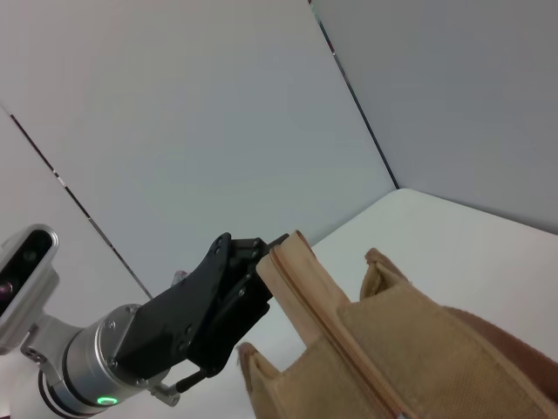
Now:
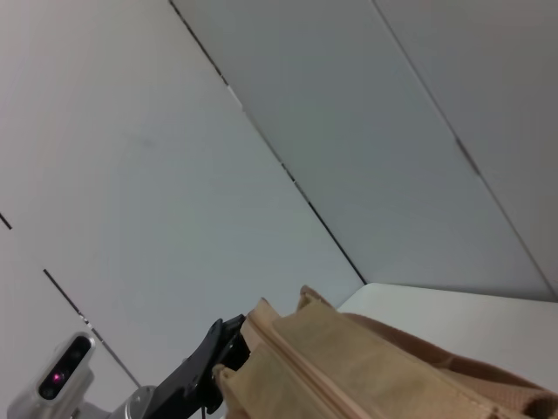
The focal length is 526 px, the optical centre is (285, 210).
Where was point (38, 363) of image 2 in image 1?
[11, 228]
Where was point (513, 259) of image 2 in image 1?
out of view
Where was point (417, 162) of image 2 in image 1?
[524, 55]
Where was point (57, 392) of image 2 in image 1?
[4, 309]
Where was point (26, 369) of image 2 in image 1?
out of view
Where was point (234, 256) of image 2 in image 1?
[250, 135]
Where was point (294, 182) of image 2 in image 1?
[336, 52]
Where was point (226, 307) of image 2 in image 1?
[234, 194]
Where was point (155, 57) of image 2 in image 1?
out of view
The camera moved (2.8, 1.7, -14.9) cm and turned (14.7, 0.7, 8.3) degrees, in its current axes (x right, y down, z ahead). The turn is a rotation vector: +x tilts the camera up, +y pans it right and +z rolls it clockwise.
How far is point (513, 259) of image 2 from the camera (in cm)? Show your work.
Match in image 1: out of view, so can't triangulate
Estimated depth: about 59.6 cm
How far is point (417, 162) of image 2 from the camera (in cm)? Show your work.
Match in image 1: (524, 55)
Lens distortion: small
Without the rotation = (524, 55) rotated by (-14.7, -0.7, -8.3) degrees = (491, 164)
Disparity in x = 491 - 417 = 74 px
Pixels from centre = 491 - 285 = 206 px
Depth = (focal length * move right - pixels from centre * move ahead) / disparity = (526 * 2.8 - 206 * (-14.9)) / 74 = (1472.8 - (-3069.4)) / 74 = 4542.2 / 74 = 61.4 cm
